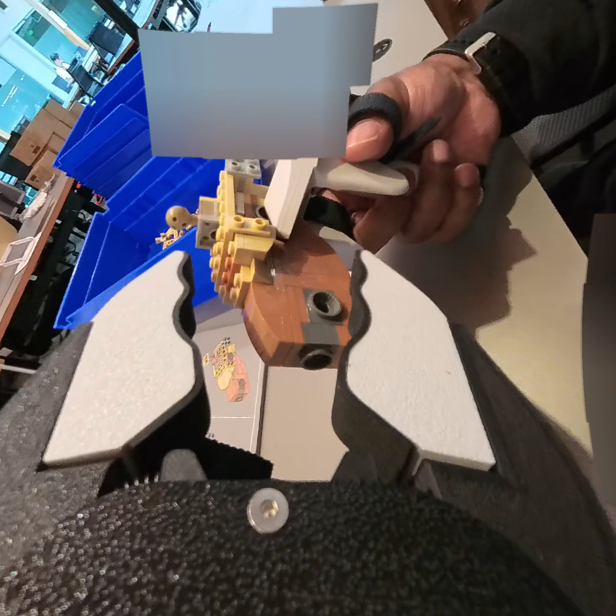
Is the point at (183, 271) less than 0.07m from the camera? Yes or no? no
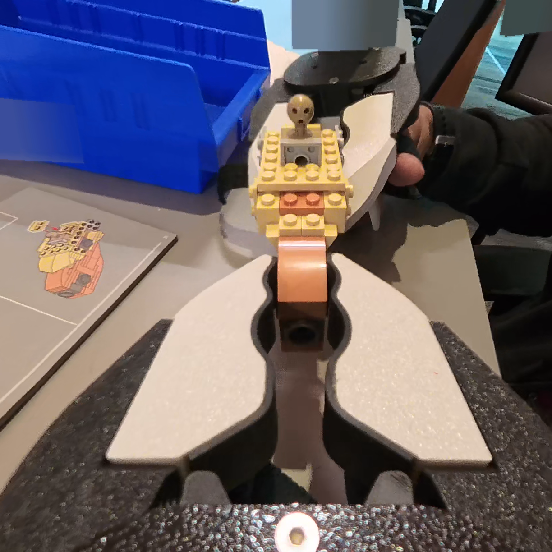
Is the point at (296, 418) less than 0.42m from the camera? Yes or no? yes
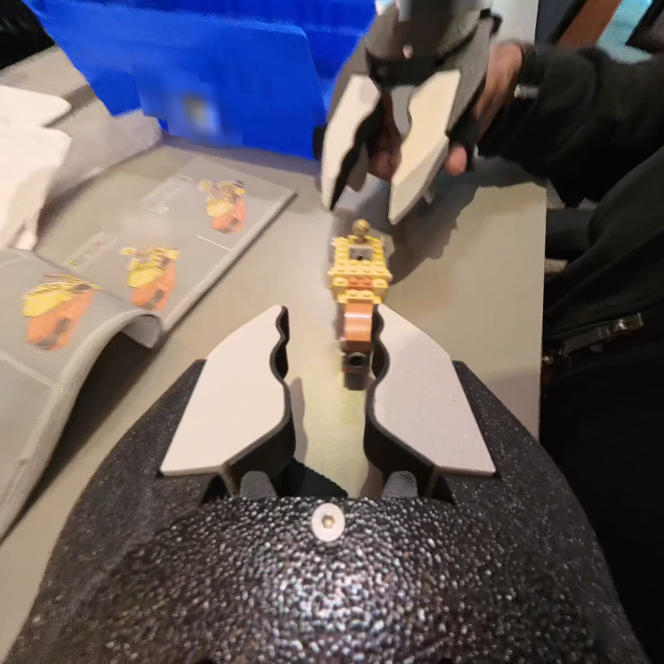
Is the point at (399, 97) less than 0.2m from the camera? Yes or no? no
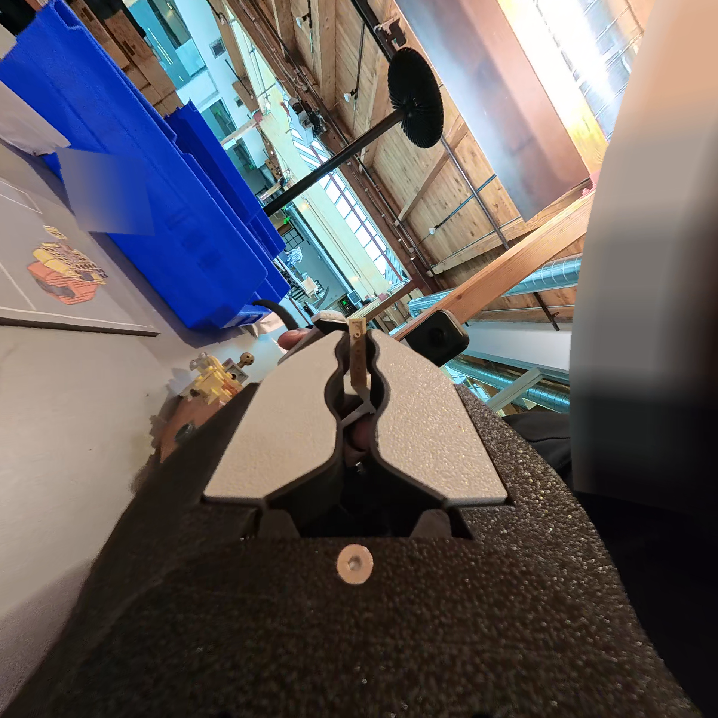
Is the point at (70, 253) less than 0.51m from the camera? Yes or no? yes
